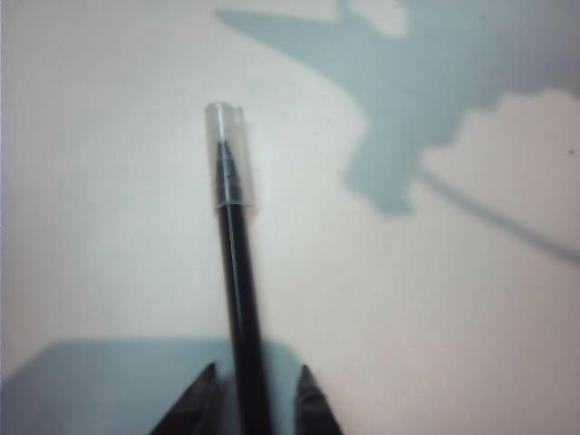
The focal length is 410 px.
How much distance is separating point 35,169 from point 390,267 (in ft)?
0.36

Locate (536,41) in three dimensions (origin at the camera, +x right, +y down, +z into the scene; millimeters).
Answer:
(87, -65, 151)

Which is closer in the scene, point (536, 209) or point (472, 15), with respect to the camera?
point (536, 209)

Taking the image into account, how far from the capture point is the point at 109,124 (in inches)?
5.26

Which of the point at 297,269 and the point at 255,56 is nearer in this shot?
the point at 297,269

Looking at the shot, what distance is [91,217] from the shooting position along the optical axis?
0.12m

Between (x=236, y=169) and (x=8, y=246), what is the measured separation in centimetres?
6.8

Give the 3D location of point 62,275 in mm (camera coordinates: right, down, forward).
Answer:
(-65, 16, 115)

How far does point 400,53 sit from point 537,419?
4.74 inches

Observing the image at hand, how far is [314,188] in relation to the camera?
12.6cm

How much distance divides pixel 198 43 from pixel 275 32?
2.8cm

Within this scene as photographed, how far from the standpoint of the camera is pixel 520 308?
0.373ft

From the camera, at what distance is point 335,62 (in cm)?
14.5

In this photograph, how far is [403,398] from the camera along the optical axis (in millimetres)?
105

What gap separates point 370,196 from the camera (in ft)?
0.41

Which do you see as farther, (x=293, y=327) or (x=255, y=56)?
(x=255, y=56)

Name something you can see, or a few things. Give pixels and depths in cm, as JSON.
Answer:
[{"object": "pen", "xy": [237, 282], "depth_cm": 11.0}]

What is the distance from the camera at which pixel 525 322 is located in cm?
11.2
